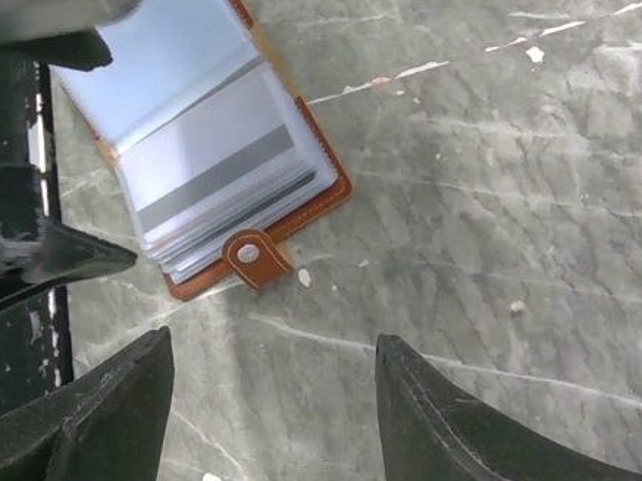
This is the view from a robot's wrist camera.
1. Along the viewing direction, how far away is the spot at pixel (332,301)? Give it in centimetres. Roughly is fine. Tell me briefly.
29 centimetres from the camera.
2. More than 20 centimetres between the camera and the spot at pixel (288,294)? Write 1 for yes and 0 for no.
1
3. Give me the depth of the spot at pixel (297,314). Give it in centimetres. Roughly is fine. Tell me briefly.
About 30 centimetres.
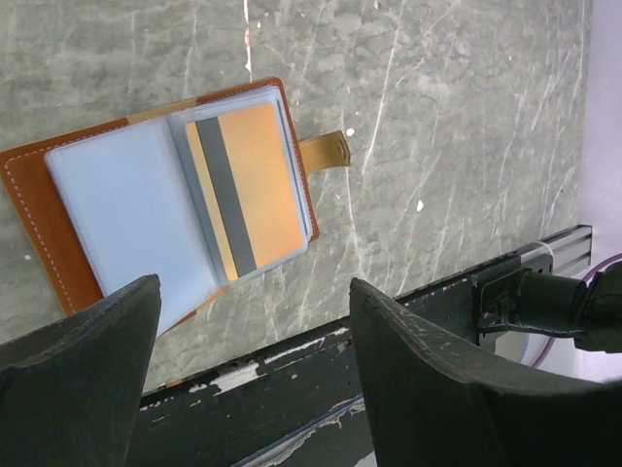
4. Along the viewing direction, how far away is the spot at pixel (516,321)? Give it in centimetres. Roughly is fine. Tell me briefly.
49 centimetres from the camera.
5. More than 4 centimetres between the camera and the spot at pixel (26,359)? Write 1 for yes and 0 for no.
1
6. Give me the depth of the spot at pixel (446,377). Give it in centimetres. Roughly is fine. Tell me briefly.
About 7 centimetres.
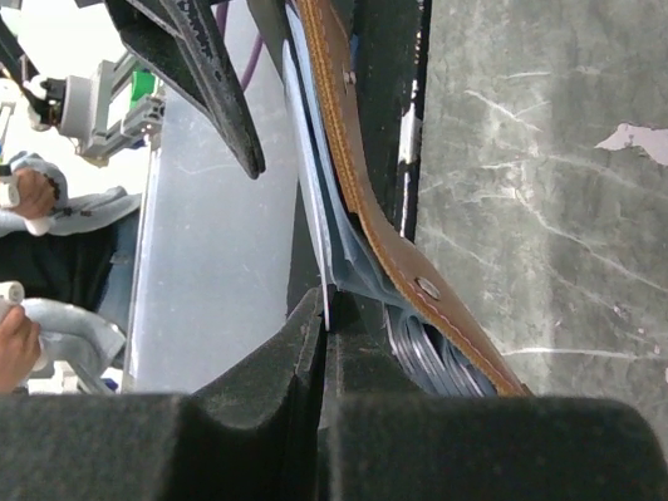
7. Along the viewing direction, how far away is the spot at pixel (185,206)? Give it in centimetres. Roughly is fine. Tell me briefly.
61 centimetres from the camera.
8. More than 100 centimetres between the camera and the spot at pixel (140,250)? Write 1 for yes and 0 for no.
0
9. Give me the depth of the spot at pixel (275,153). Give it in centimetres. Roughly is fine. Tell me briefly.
About 44 centimetres.
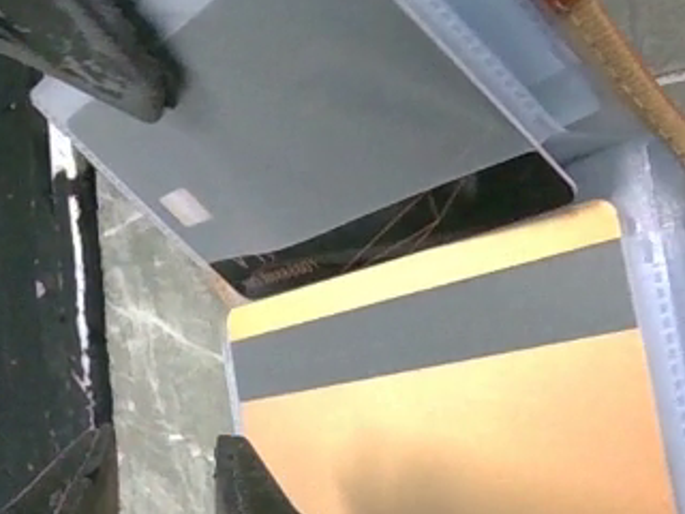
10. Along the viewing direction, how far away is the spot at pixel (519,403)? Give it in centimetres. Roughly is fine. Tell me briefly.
15 centimetres from the camera.
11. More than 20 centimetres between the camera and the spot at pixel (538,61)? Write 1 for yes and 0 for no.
0
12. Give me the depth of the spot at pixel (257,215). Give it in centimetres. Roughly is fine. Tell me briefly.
About 17 centimetres.
